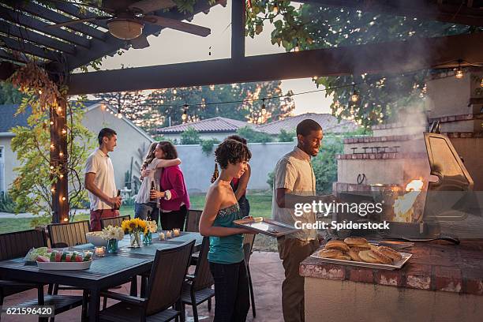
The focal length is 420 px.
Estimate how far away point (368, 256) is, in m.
1.974
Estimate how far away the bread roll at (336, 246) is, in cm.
214.8
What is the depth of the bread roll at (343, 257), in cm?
204.3
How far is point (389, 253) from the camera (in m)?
2.027
